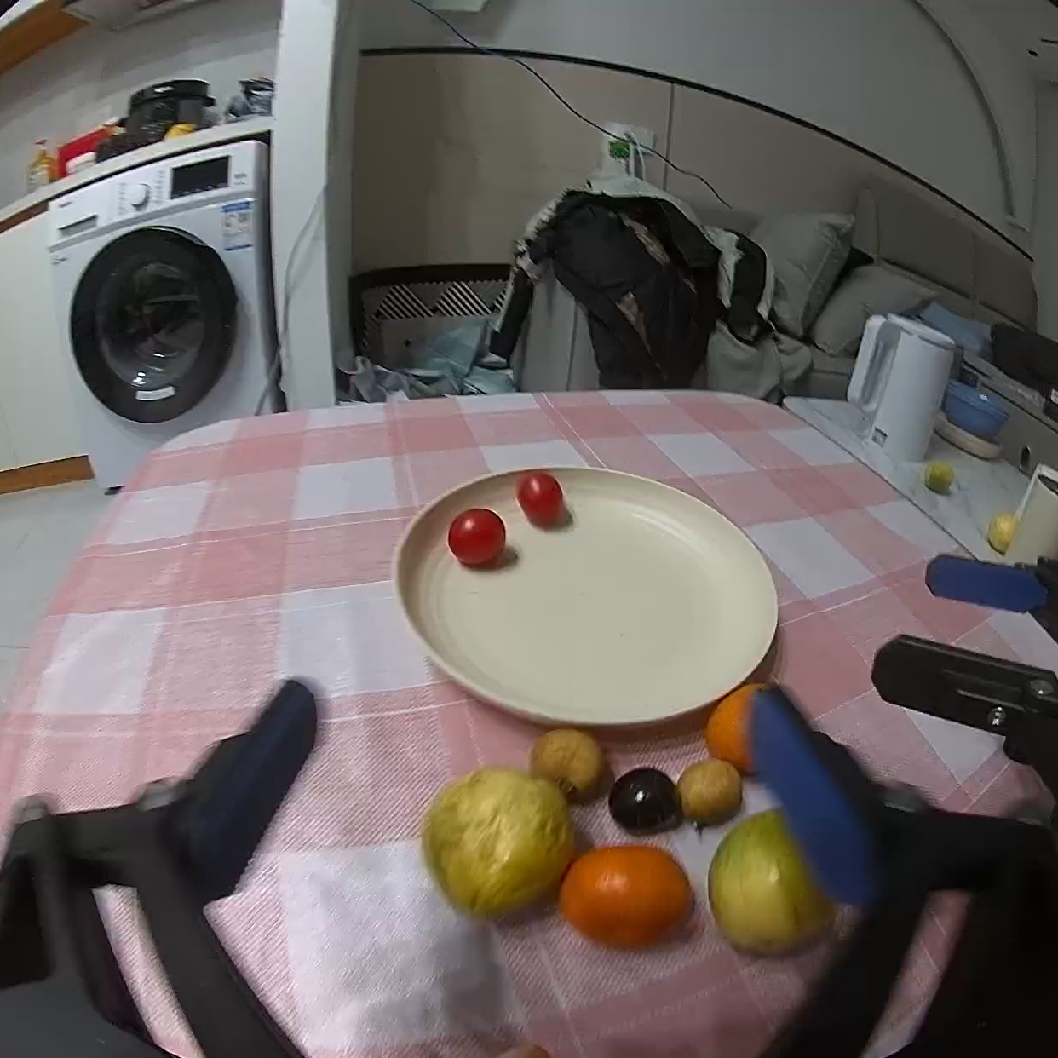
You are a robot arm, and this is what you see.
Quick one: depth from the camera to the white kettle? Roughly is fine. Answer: 635 millimetres
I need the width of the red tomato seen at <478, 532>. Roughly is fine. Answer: 30 millimetres
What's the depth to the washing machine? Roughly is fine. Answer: 810 millimetres
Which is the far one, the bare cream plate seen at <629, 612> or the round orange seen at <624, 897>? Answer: The bare cream plate
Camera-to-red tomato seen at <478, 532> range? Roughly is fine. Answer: 274 millimetres
